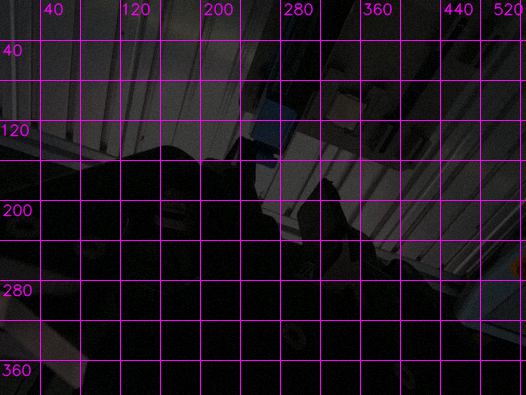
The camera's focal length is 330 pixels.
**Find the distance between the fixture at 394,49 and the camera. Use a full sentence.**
Measured from the camera, the fixture at 394,49 is 31.1 cm away.

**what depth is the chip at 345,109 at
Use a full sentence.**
The chip at 345,109 is at a depth of 33.4 cm.

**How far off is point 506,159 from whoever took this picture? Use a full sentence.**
The estimated depth of point 506,159 from the camera is 37.4 cm.

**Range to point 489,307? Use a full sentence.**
Point 489,307 lies at roughly 44.3 cm from the camera.

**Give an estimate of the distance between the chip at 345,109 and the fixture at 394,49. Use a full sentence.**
As the crow flies, the chip at 345,109 to the fixture at 394,49 is 7.1 cm.

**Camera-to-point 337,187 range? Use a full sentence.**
Relative to the camera, point 337,187 sits at a depth of 40.3 cm.

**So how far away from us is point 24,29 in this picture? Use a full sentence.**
Along the camera's viewing axis, point 24,29 is 32.4 cm out.

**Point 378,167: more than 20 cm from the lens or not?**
yes

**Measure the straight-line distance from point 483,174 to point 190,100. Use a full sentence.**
Between point 483,174 and point 190,100, the distance is 35.1 cm.

